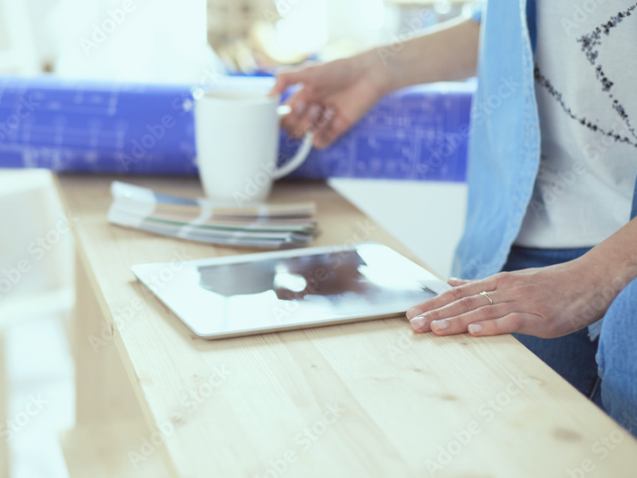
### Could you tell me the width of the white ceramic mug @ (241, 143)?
about 10.8 centimetres

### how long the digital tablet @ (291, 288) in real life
about 23.6 centimetres

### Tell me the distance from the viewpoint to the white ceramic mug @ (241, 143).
about 106.1 centimetres

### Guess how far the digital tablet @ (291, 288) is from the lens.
about 89.5 centimetres

